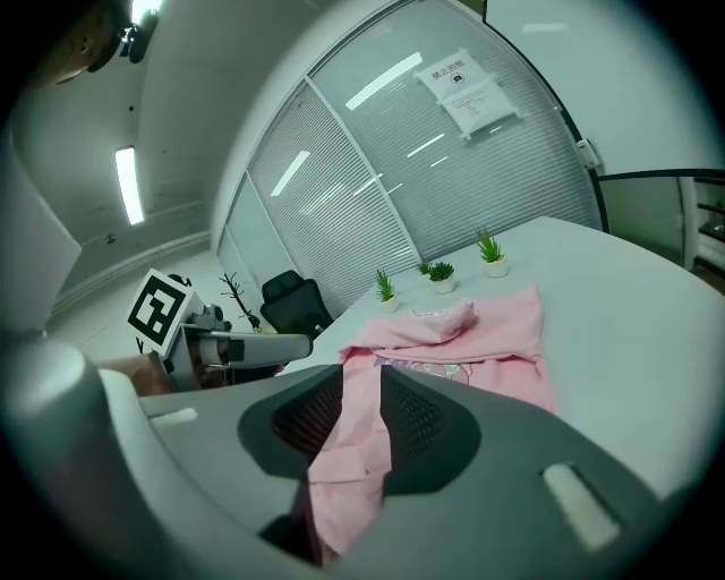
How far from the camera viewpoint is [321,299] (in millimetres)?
1455

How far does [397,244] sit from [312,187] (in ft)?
2.526

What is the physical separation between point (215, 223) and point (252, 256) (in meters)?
1.194

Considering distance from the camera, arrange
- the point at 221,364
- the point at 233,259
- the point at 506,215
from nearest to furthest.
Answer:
the point at 221,364, the point at 506,215, the point at 233,259

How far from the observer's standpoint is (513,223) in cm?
67.7

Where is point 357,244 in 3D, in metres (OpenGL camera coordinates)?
(-0.035, 0.277, -1.181)

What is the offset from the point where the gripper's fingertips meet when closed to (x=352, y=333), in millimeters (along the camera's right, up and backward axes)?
(-25, -112, -444)

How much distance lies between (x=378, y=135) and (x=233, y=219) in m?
2.152

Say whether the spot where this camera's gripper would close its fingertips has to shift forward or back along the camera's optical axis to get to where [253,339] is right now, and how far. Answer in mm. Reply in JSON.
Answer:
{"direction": "forward", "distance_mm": 31}

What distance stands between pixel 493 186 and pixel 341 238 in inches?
39.08

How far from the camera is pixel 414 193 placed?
0.869m

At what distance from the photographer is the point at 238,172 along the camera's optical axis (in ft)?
4.976

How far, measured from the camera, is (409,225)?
0.961m

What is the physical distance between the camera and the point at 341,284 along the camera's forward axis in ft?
4.630

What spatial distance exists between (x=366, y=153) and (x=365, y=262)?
709mm

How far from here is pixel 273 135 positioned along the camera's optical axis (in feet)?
3.700

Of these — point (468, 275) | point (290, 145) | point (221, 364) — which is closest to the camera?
point (221, 364)

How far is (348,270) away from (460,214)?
33.56 inches

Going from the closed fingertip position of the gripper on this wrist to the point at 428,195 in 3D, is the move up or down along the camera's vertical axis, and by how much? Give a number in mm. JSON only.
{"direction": "up", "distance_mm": 532}

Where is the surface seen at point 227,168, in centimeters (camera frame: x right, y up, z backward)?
(-171.1, 146.1, -158.3)

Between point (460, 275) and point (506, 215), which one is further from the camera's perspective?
point (506, 215)

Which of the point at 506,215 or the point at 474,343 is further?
the point at 506,215

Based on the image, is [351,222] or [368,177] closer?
[368,177]

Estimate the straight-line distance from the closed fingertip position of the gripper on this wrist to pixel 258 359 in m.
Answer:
0.092

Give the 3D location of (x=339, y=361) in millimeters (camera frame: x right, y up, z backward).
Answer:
(-56, -190, -391)

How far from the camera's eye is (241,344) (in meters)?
0.129

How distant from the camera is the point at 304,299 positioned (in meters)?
1.391
